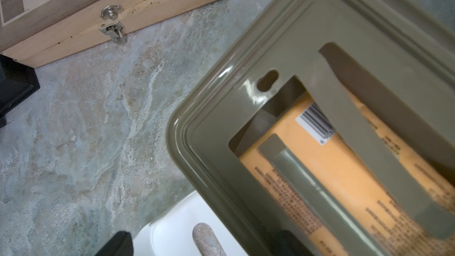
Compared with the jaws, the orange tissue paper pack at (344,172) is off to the right.
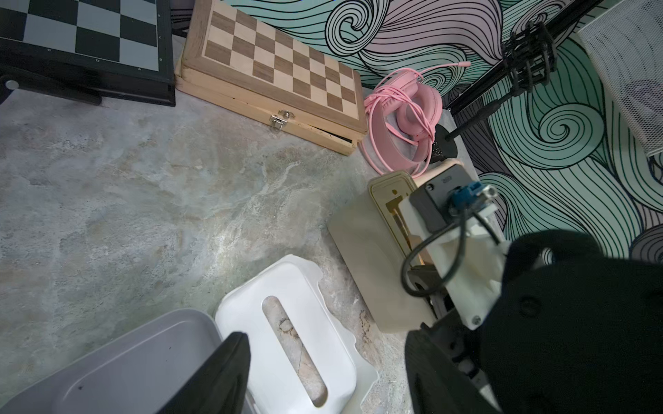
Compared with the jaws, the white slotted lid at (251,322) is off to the left.
